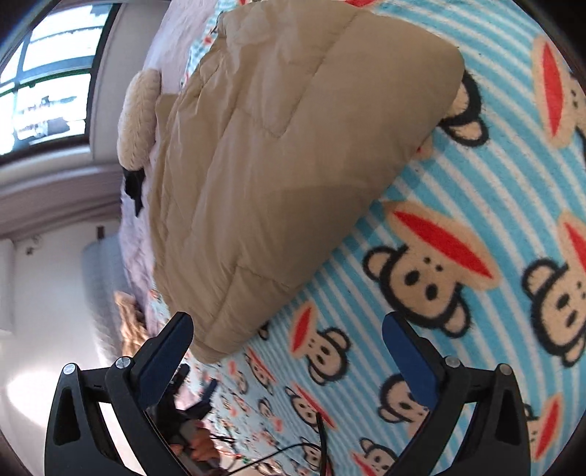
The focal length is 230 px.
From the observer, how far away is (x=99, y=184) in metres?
1.395

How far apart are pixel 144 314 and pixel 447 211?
1.333m

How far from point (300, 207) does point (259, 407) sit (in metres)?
0.392

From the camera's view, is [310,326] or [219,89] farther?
[310,326]

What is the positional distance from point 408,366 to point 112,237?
2.055m

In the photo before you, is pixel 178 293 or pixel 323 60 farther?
pixel 178 293

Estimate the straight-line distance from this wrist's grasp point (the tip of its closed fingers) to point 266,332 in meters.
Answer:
0.153

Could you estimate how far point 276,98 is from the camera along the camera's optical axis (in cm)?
9.9

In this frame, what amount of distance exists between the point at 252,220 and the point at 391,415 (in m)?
0.196

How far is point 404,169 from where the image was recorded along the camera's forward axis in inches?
4.55

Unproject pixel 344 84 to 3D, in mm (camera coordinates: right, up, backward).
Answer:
(25, 71, -76)

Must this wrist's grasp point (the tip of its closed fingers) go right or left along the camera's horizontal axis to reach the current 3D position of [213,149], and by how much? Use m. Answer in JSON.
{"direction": "left", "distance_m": 0.055}

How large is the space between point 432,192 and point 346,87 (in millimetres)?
74

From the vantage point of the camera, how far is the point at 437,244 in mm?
108

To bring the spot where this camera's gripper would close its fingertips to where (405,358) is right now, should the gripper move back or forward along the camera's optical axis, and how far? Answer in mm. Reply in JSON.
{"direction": "back", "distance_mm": 52}

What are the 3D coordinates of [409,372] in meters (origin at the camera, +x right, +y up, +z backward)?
(0.050, -0.051, -0.072)

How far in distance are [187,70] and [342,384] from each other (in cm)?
55.3

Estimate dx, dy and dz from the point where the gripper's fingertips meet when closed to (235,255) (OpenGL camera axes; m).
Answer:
(-0.035, 0.033, -0.015)

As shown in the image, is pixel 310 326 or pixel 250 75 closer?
pixel 250 75

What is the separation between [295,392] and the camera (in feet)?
0.787

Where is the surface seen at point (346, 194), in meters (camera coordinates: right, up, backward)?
(0.028, 0.026, -0.100)

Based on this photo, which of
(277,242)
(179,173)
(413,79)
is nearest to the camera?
(413,79)

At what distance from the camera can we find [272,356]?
0.862 feet

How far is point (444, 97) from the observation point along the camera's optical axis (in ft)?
0.218

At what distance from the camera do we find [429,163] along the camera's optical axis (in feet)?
0.339

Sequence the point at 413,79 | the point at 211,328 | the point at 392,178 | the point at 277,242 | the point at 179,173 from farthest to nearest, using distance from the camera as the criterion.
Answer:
the point at 211,328 → the point at 179,173 → the point at 277,242 → the point at 392,178 → the point at 413,79

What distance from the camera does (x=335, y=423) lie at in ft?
0.640
